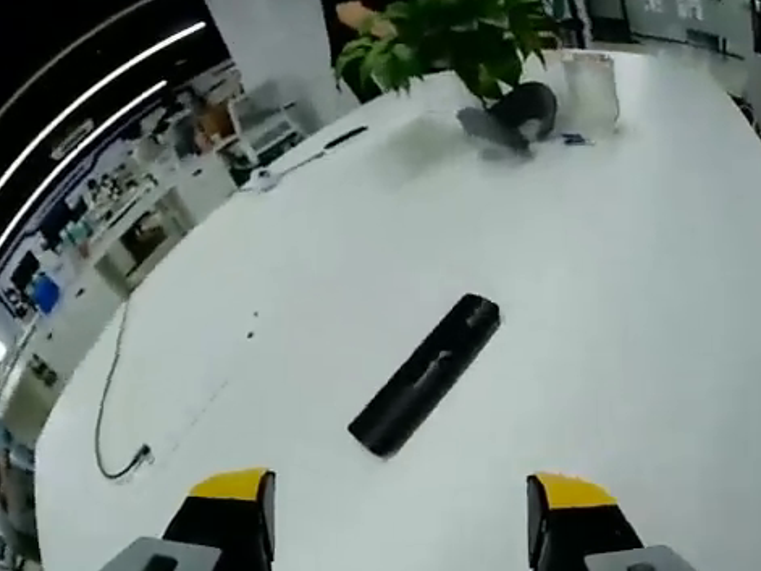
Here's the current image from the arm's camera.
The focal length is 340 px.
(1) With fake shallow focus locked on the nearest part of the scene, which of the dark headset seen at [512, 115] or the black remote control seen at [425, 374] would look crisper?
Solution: the black remote control
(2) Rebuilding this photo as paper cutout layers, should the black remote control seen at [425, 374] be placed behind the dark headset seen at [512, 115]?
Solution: no
